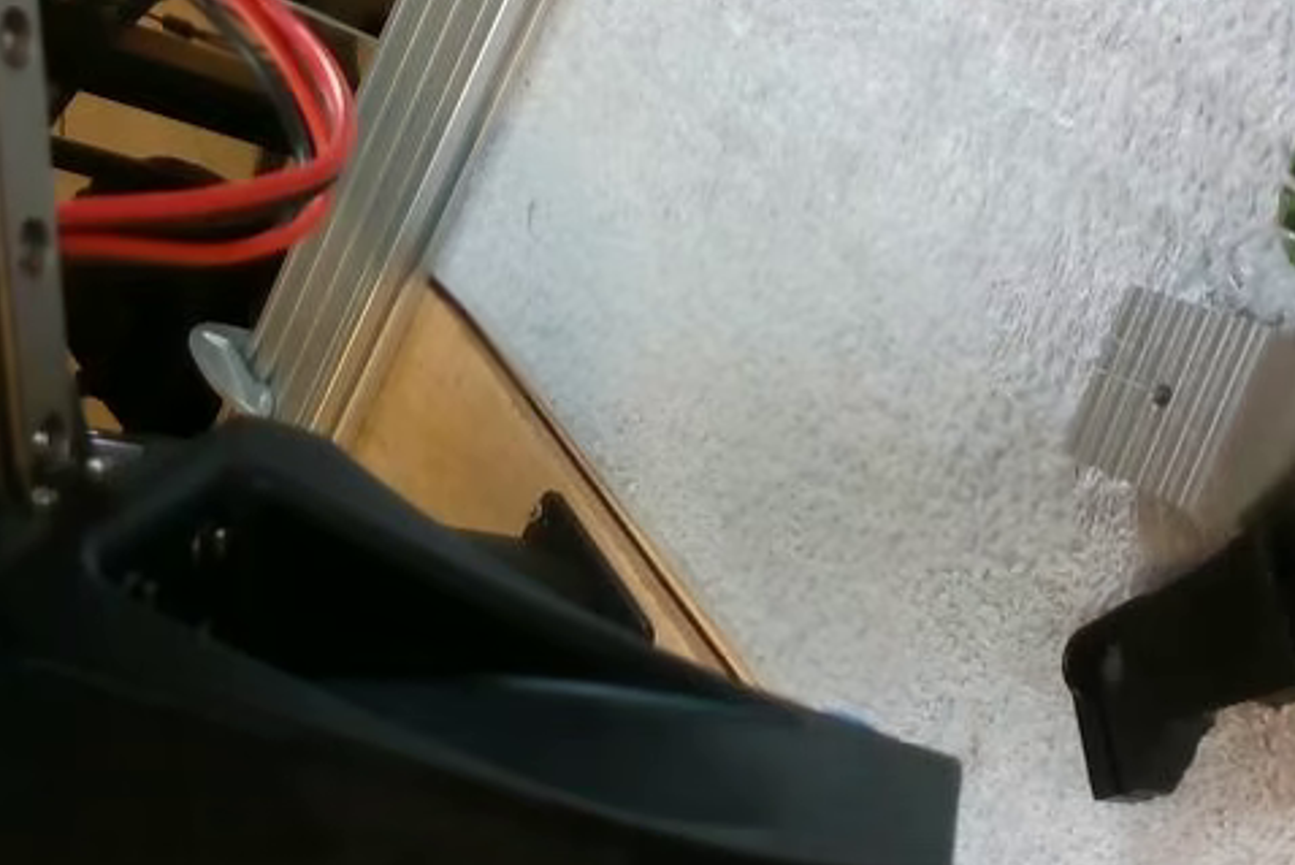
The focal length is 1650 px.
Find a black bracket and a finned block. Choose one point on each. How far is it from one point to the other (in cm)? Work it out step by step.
Black bracket: at (1280, 611), depth ≈ 33.3 cm
Finned block: at (1204, 394), depth ≈ 33.7 cm
Difference across the image ≈ 4.6 cm
Depth difference = 33.7 − 33.3 = 0.4 cm
Total distance = √(difference across the image² + depth difference²) = √(4.6² + 0.4²) = 4.6 cm
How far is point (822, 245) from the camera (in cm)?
47.0
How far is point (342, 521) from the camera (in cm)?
14.8
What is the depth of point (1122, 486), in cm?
38.3
